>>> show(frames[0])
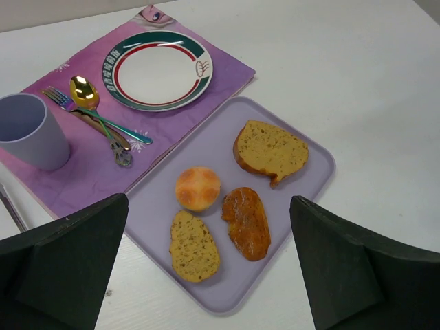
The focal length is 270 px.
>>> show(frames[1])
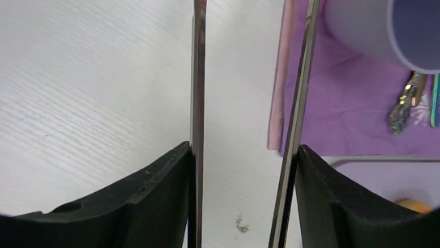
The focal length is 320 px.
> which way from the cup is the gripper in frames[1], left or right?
left
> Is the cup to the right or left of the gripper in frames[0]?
left
